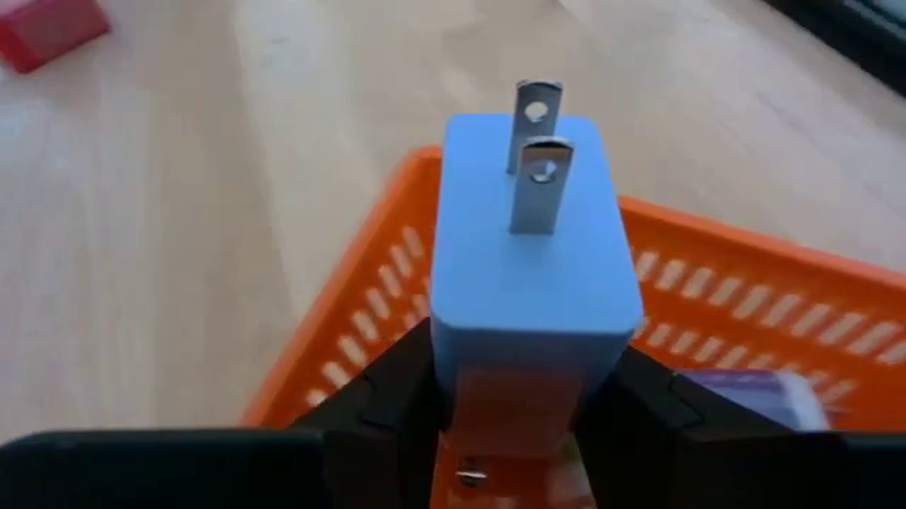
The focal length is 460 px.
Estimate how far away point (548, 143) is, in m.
0.060
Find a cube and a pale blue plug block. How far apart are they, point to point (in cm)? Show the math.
Cube: pixel (48, 27), depth ≈ 21.8 cm
Pale blue plug block: pixel (535, 299), depth ≈ 6.1 cm
Offset in the image plane ≈ 23.6 cm
Depth offset = 21.8 − 6.1 = 15.7 cm
Straight-line distance = √(offset in the image plane² + depth offset²) = √(23.6² + 15.7²) = 28.3 cm
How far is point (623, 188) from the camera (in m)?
0.182
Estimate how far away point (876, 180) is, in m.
0.187
